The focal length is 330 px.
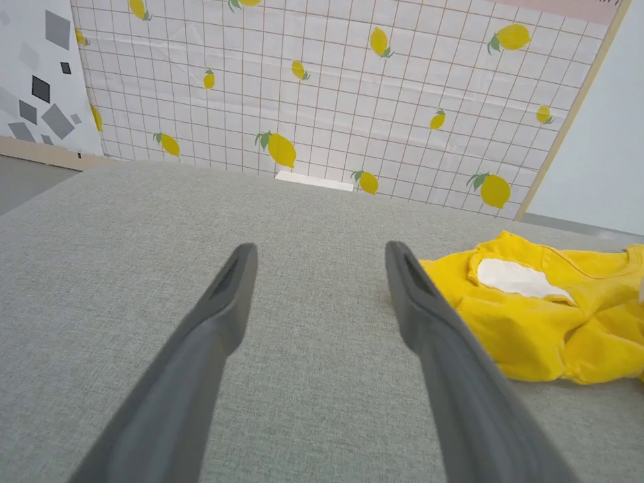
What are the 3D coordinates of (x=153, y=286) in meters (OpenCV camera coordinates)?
(-0.121, 0.032, 0.233)

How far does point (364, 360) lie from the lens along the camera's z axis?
0.21 metres

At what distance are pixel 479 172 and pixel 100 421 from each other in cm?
90.5

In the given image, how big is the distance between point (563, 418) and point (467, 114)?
2.437 ft

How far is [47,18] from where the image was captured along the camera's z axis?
76.9 cm

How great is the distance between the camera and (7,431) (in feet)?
0.49

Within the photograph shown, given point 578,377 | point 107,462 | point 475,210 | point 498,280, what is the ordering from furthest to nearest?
1. point 475,210
2. point 498,280
3. point 578,377
4. point 107,462

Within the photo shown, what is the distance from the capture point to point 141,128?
0.92m

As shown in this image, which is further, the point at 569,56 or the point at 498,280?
the point at 569,56

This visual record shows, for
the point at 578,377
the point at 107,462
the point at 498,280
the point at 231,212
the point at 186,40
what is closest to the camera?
the point at 107,462

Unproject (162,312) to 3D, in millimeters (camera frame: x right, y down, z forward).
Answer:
(-106, 47, 216)

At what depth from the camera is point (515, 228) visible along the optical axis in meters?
0.39

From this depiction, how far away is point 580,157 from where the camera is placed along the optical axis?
969 mm

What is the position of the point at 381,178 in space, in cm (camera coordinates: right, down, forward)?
(16.0, -17.2, 90.2)

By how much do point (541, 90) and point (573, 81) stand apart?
2.55 inches

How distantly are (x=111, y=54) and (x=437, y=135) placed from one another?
86.4 centimetres

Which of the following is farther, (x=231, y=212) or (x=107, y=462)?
(x=231, y=212)

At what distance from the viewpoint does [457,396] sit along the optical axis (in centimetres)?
6.5

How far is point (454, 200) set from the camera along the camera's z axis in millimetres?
903

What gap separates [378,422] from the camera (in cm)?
17.9

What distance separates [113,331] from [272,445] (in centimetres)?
12.0

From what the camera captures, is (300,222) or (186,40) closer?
(300,222)

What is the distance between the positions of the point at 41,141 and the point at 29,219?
978 millimetres
